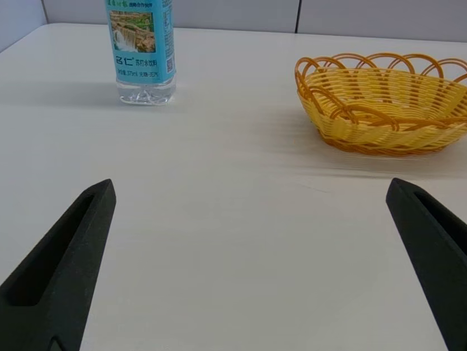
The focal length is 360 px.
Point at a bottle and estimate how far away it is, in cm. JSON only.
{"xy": [140, 18], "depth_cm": 31.9}
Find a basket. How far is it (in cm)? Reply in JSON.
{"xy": [393, 121], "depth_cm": 28.9}
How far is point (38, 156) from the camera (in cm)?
30.0
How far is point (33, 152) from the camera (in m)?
0.304
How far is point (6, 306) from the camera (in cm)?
7.1
